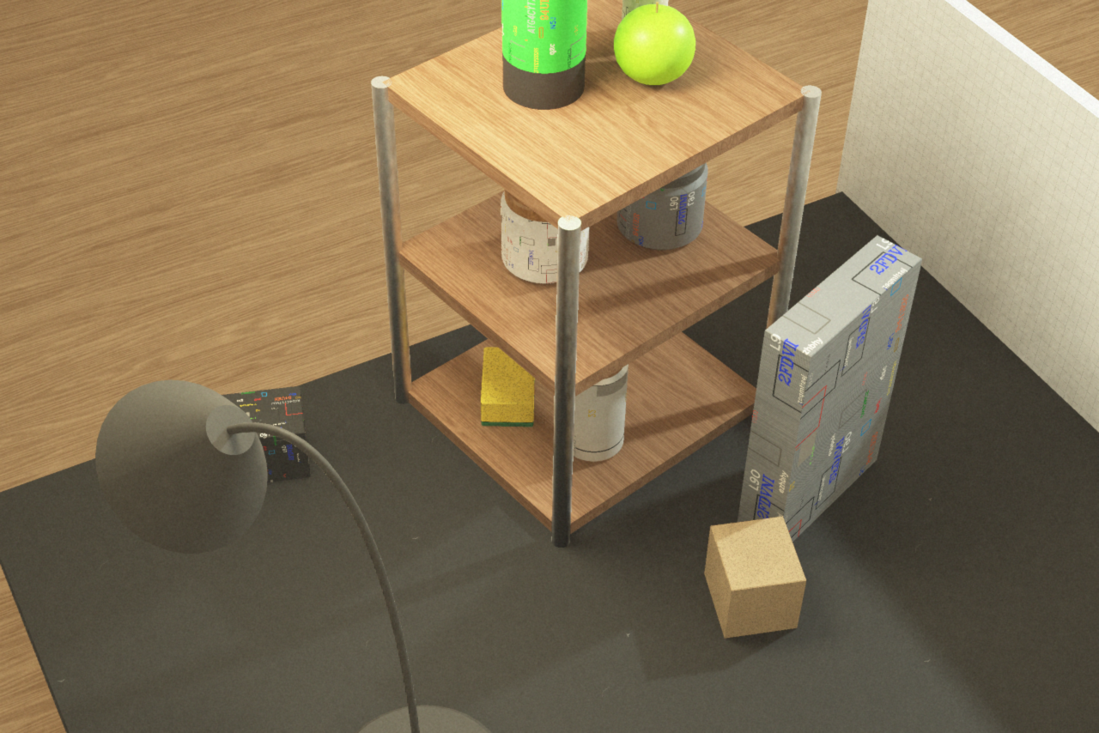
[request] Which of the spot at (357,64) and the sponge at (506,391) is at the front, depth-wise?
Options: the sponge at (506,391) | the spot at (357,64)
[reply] the sponge at (506,391)
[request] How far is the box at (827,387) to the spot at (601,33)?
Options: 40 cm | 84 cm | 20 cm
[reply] 40 cm
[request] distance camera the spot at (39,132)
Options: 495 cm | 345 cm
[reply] 345 cm
